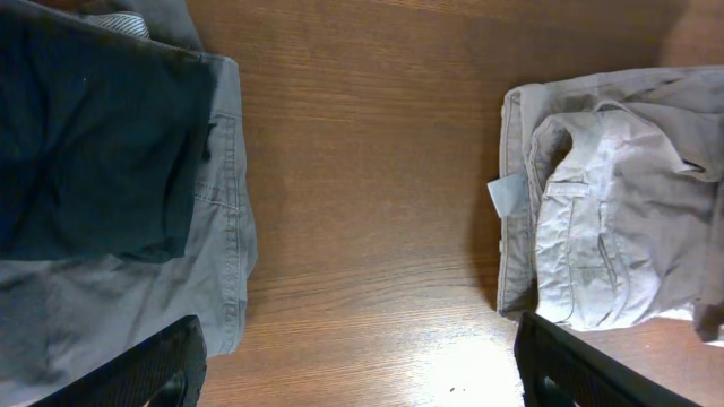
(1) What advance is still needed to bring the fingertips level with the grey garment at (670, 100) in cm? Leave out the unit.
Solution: 30.8
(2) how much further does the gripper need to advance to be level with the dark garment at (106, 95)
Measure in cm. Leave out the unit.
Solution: 14.2
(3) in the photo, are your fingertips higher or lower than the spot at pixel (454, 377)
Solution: higher
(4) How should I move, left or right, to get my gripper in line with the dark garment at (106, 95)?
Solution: left
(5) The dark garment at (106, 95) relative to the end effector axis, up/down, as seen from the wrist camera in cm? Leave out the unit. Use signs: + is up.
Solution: +3.7
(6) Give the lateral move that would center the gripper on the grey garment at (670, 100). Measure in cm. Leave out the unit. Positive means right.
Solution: +31.2
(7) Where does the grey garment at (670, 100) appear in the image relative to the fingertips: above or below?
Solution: above
